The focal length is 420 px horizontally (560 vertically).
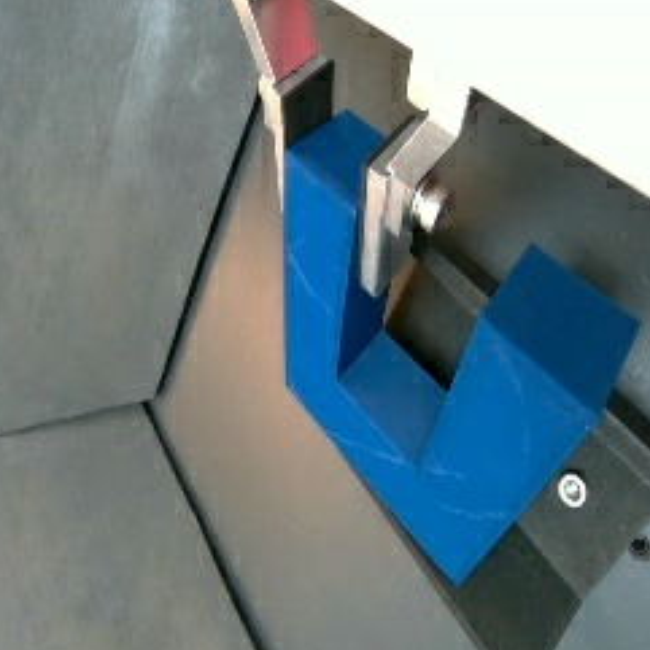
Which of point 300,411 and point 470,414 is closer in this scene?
point 470,414

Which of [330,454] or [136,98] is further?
[136,98]

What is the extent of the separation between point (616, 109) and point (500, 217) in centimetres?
13.8

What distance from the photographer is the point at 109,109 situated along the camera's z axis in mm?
279

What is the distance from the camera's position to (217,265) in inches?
12.34

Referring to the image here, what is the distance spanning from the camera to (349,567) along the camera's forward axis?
0.243 metres

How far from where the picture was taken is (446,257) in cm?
16.0

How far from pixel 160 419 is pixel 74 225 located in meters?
0.136

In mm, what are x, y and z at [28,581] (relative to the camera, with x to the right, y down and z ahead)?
(-221, 143, 309)

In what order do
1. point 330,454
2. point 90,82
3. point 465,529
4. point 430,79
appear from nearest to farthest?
point 430,79
point 465,529
point 330,454
point 90,82

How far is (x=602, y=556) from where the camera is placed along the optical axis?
16.4cm

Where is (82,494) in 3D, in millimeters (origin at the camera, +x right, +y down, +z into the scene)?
(-196, 103, 335)

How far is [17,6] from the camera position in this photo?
26.1 centimetres

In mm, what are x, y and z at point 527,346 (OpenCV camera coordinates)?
(47, 4, 99)

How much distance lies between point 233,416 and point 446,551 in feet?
0.600

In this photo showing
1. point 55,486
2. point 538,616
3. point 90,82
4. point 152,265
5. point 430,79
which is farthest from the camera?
point 55,486

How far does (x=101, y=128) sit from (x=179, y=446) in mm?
190

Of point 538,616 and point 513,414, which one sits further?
point 538,616

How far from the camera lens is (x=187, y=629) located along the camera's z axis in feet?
0.941

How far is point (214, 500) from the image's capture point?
0.316 metres

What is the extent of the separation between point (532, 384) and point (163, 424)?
32.4 centimetres

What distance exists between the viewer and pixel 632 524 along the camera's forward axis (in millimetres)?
158

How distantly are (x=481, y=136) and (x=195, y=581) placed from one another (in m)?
0.283
